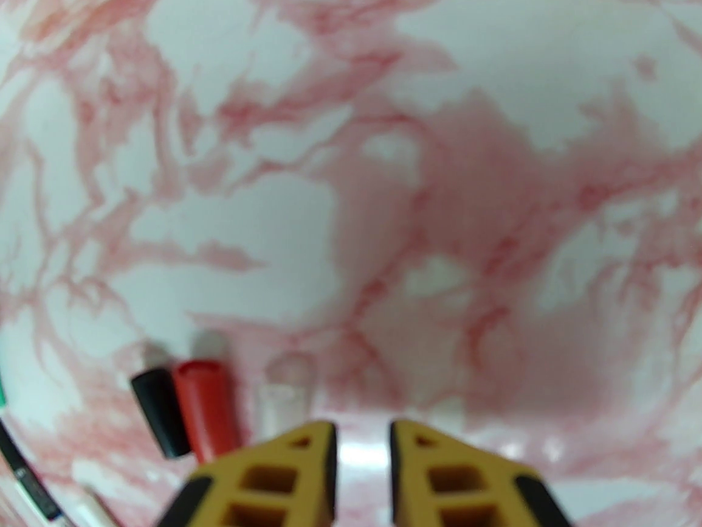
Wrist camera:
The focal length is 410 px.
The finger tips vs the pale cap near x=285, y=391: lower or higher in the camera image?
The finger tips are lower in the camera image.
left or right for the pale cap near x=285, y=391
Left, judging by the image.
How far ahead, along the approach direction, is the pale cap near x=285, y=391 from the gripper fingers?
About 2.4 cm, forward only.
